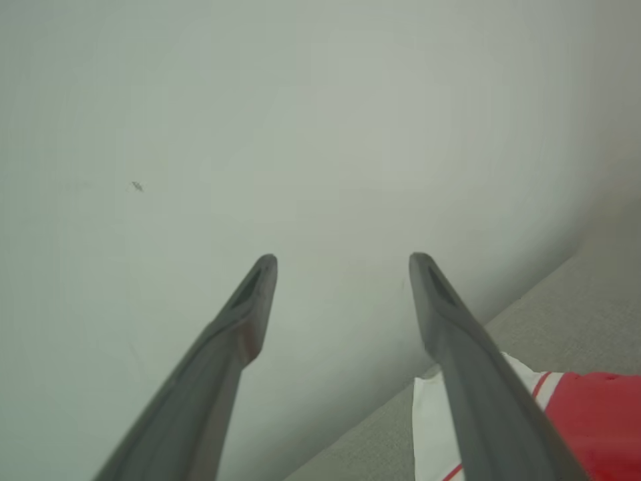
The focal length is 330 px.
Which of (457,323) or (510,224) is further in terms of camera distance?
(510,224)

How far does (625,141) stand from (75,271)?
0.77m

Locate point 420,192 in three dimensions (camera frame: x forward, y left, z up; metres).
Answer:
(0.376, -0.117, 0.056)

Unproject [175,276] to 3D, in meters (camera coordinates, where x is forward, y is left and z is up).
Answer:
(0.299, 0.130, -0.033)

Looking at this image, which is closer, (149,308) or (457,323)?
(457,323)

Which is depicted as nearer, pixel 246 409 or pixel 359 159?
pixel 359 159

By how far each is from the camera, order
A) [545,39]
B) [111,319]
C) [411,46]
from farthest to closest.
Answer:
[545,39], [411,46], [111,319]

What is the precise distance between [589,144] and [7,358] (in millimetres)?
742

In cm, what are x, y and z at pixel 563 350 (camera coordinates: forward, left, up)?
(28.7, -23.2, -10.5)

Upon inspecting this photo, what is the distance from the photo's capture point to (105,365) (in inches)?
11.80

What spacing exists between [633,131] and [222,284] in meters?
0.69

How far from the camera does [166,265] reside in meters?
0.29

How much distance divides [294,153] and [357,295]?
0.18m

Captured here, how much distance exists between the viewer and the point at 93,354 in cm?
29.3

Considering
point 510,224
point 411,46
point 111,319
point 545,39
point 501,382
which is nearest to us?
point 501,382

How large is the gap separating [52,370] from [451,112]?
466mm

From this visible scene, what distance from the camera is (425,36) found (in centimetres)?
31.8

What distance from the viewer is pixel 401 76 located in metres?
0.32

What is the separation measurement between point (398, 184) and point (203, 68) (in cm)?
21.6

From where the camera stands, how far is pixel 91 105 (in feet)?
0.79

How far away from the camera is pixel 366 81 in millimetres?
310

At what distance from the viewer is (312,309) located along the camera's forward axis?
0.37 metres

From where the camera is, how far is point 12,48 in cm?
21.5
